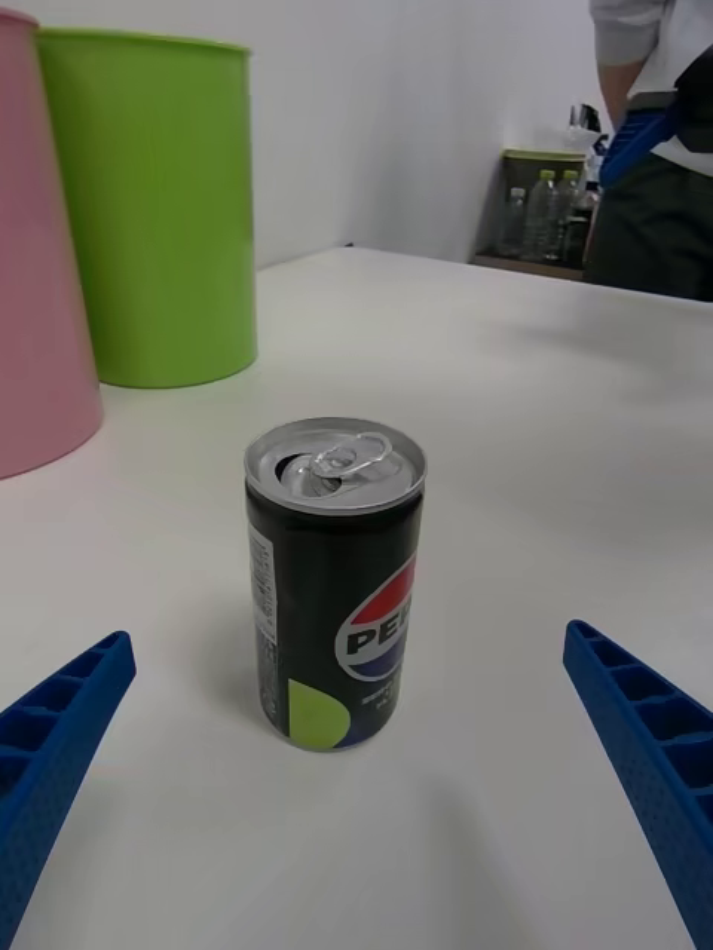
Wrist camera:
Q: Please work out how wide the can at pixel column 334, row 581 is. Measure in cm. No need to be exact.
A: ~5cm.
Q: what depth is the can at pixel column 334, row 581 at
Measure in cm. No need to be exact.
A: ~16cm.
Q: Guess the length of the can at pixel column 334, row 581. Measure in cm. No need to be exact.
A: ~11cm.
